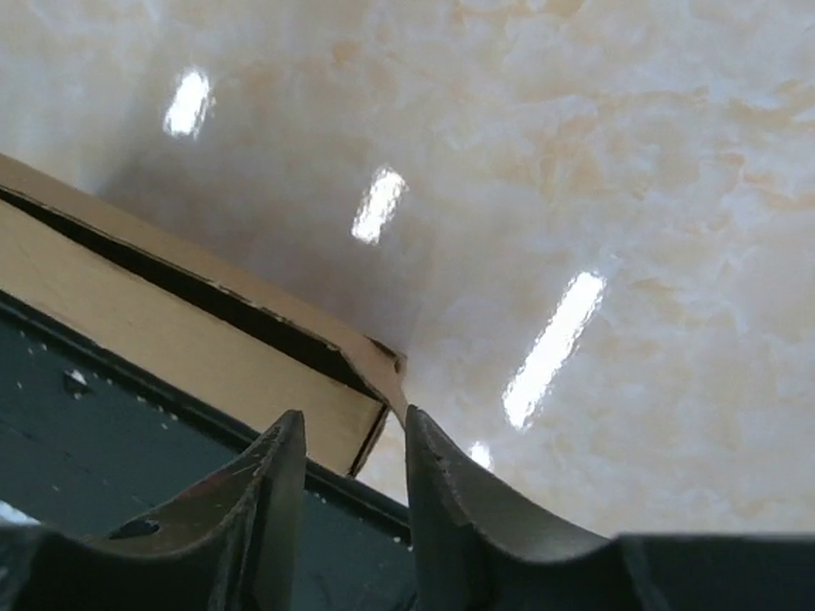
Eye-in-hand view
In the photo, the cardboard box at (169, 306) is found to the left of the gripper.
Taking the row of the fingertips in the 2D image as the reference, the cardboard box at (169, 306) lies above it.
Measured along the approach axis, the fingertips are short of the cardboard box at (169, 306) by 4.9 cm.
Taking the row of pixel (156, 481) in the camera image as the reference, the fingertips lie above it.
